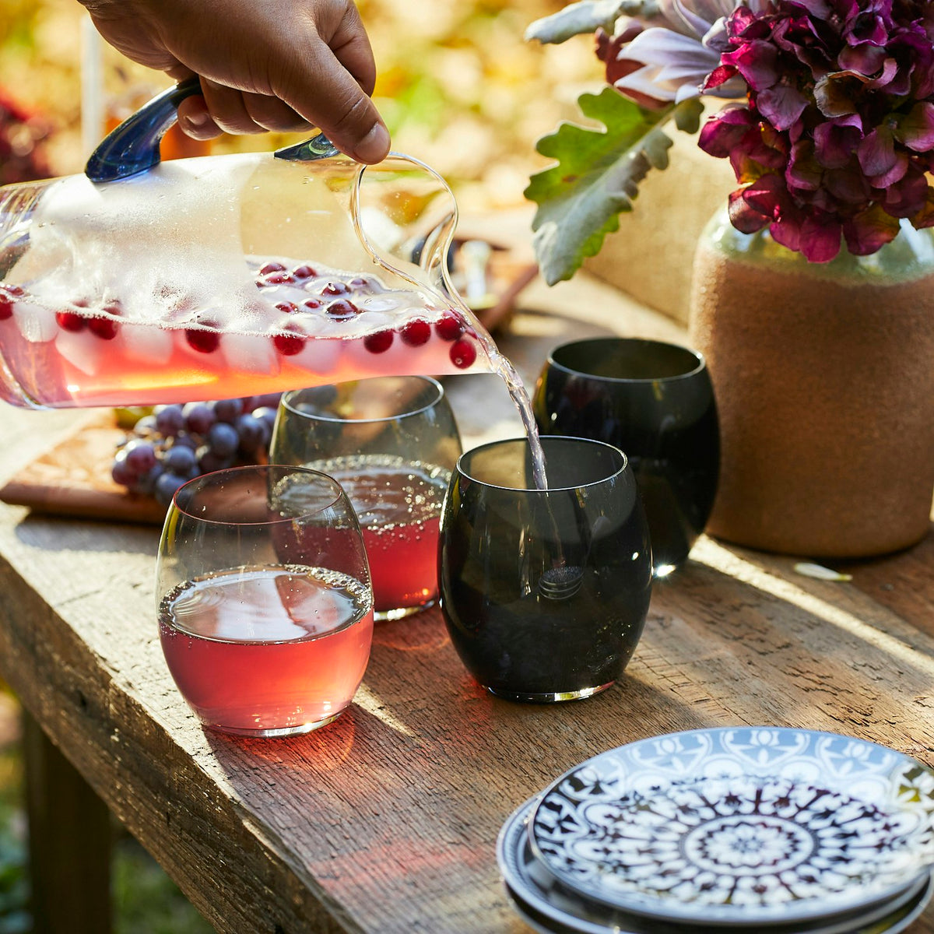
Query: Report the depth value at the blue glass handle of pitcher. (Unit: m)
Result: 0.859
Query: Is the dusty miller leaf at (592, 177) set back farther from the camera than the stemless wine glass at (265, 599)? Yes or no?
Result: yes
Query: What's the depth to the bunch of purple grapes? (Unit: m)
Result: 1.066
